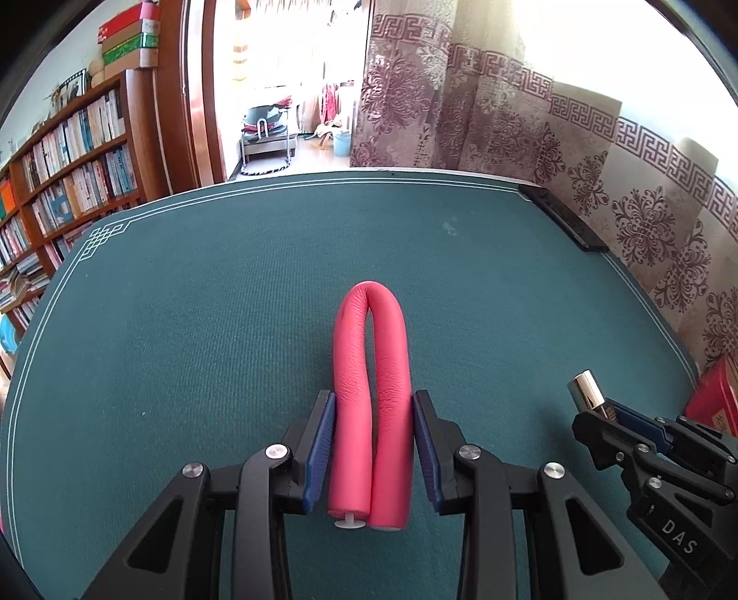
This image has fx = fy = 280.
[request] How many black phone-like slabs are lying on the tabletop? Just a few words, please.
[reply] Just one
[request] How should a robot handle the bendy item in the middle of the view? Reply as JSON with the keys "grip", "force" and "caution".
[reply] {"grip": "hold both legs together between the jaws", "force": "gentle", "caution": "it looks soft and is folded over, so it may spring open when released"}
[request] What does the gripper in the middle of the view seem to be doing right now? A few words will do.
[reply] Gripping a folded pink foam-like rod
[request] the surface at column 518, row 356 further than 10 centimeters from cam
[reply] Yes
